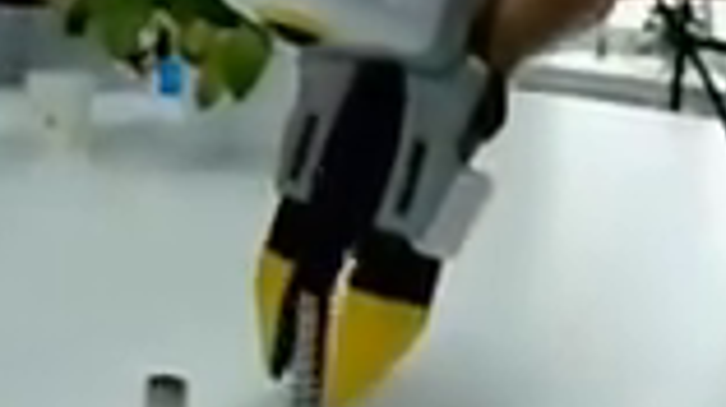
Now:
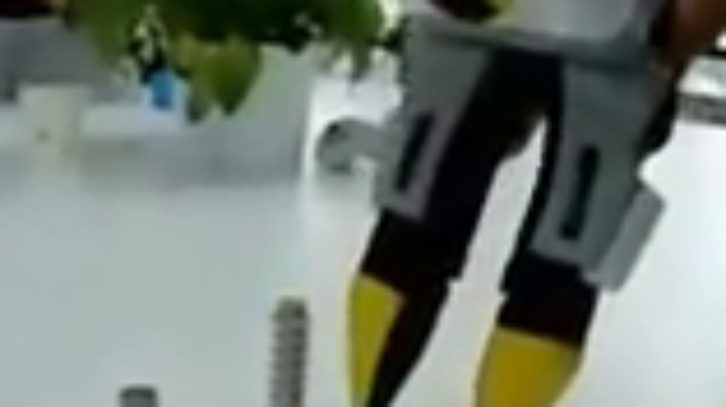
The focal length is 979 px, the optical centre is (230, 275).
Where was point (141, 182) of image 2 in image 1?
[148, 167]
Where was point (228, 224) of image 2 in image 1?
[236, 208]
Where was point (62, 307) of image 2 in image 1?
[74, 294]
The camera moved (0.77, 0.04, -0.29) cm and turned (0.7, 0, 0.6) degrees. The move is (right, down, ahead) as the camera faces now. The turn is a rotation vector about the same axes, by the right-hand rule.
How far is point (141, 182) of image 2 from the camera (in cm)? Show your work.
Same point in image 1: (148, 167)
Lens distortion: small
Without the rotation = (148, 167) rotated by (-0.7, 0, -0.6) degrees = (147, 180)
Disparity in x = 147 - 141 = 6 px, too small to triangulate
Depth ≈ 92.1 cm
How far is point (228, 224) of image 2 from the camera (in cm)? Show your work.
Same point in image 1: (236, 208)
Lens distortion: small
Without the rotation = (236, 208) rotated by (-0.7, 0, -0.6) degrees = (235, 220)
Disparity in x = 235 - 228 = 7 px, too small to triangulate
Depth ≈ 76.3 cm
